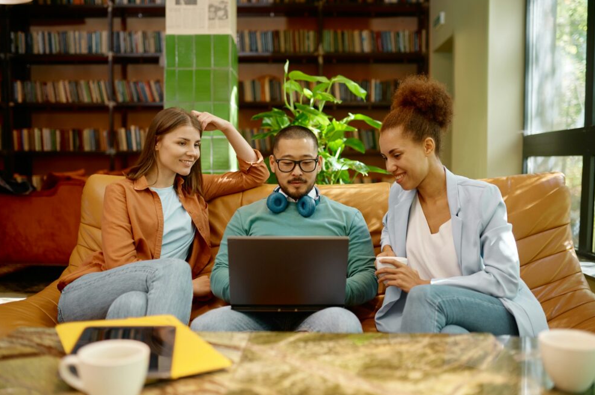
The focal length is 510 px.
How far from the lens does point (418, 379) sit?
0.80 meters

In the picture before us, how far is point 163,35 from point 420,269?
4.61 meters

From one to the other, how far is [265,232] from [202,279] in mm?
279

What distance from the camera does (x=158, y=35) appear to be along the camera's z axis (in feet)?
17.4

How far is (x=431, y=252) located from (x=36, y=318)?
1229 mm

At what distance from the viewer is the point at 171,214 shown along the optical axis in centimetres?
182

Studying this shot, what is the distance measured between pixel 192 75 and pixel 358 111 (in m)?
2.48

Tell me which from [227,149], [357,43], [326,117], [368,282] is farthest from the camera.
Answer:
[357,43]

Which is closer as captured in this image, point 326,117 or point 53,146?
point 326,117

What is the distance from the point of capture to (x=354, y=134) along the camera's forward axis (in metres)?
5.36

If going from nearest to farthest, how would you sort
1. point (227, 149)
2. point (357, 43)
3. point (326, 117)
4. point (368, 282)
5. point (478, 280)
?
point (478, 280) → point (368, 282) → point (326, 117) → point (227, 149) → point (357, 43)

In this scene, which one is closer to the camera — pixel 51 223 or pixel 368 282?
pixel 368 282

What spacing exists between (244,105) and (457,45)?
2.27 metres

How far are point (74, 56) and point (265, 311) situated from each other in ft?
16.0

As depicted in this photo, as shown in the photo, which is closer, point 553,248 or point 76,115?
point 553,248

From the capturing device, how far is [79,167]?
226 inches

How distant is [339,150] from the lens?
2.87m

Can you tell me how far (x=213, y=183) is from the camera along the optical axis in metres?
2.00

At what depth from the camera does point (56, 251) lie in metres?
3.71

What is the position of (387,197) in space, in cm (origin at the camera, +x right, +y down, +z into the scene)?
(36, 0, 200)

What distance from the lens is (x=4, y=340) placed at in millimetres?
966

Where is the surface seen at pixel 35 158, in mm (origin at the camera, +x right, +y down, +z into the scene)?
(-2981, -441, 5742)

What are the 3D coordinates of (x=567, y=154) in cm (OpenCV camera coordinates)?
(146, -23, 274)
